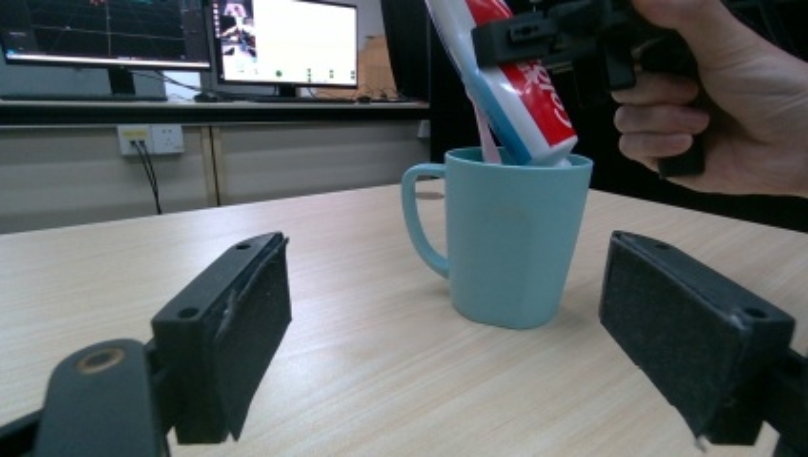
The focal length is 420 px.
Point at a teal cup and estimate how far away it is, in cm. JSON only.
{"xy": [515, 204], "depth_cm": 22.2}
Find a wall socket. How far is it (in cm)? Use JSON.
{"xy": [159, 138], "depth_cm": 127.2}
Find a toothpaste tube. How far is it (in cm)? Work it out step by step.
Position in the image: (511, 90)
Edges: (472, 96), (530, 61)
Size in pixels = √((530 - 472)² + (96 - 61)²) = 68 px
Physical size ≈ 3.8 cm
Distance = focal length · physical size / size in pixels = 420 · 3.8 / 68 = 23.5 cm
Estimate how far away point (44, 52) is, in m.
1.361
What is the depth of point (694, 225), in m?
0.472
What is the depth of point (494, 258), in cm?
23.8
